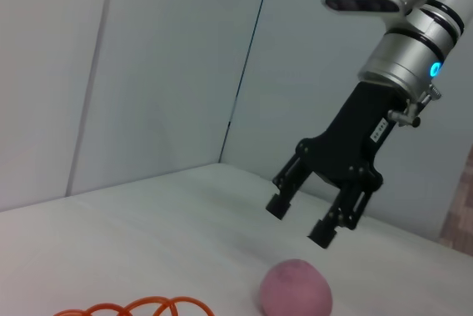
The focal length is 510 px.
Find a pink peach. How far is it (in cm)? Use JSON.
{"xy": [296, 289], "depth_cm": 43.5}
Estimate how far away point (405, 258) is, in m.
0.695
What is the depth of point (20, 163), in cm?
53.4
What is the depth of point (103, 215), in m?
0.583
